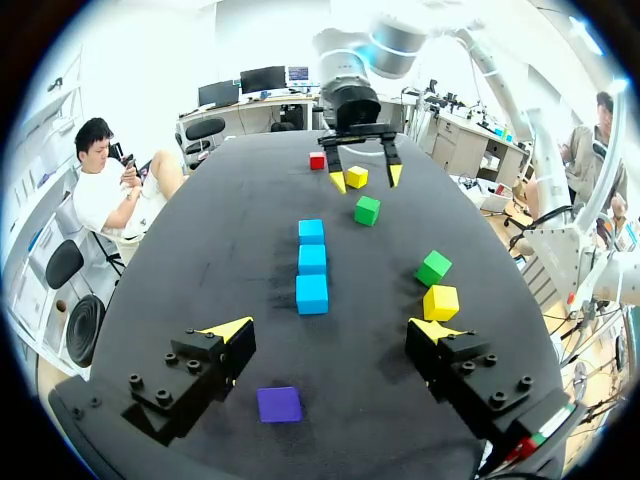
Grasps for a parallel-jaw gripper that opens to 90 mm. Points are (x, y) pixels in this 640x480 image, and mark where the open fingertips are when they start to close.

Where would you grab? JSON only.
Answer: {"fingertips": [[288, 300], [337, 297]]}

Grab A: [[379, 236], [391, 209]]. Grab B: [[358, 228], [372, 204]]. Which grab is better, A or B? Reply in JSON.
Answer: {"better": "B", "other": "misses"}

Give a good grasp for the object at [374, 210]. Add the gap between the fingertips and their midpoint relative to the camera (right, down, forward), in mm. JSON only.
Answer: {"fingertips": [[350, 210], [382, 220]], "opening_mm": 53, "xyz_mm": [57, -46, 322]}

